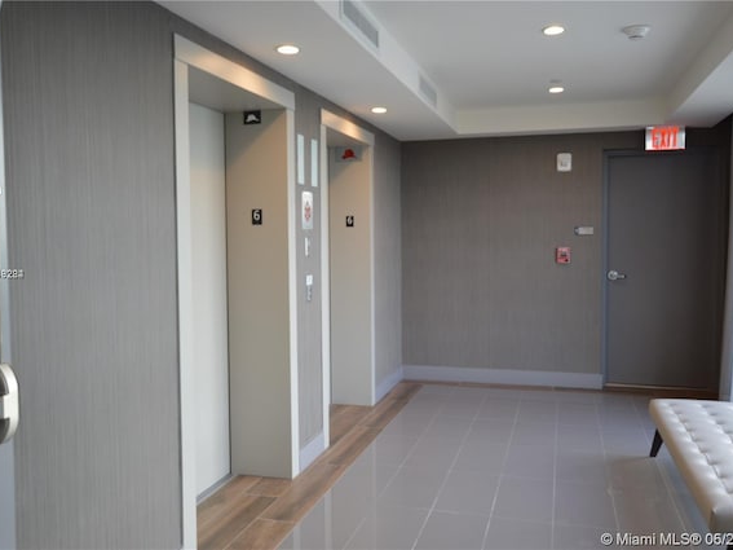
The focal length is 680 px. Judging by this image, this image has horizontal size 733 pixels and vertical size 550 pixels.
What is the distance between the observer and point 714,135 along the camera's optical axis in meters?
6.47

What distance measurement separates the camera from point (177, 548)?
3057mm

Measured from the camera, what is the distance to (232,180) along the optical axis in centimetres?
431

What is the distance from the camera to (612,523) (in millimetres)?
3682

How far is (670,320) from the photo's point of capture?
22.4 feet

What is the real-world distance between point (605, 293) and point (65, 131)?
5837mm

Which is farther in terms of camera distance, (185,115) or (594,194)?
(594,194)

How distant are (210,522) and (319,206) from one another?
2.25 m

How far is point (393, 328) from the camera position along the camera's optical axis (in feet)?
23.3

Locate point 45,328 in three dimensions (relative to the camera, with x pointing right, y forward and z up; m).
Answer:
(-1.08, 2.26, -0.18)

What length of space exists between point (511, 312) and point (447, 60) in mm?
3194

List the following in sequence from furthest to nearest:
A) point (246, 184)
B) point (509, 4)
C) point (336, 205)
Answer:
point (336, 205) → point (246, 184) → point (509, 4)

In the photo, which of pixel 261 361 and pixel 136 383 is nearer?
pixel 136 383

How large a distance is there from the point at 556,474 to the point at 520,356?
9.15ft

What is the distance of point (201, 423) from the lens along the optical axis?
410cm

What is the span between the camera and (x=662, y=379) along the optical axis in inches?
270

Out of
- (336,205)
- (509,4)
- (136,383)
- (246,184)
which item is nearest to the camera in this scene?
(136,383)

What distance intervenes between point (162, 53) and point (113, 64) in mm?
352

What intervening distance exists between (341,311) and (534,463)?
2.35m

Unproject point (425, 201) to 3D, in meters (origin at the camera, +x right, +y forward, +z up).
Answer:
(0.64, 7.34, 0.79)

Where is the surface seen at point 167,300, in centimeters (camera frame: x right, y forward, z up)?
(-87, 297, -11)

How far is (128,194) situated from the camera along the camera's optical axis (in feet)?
8.87

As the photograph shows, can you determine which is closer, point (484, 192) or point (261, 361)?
point (261, 361)
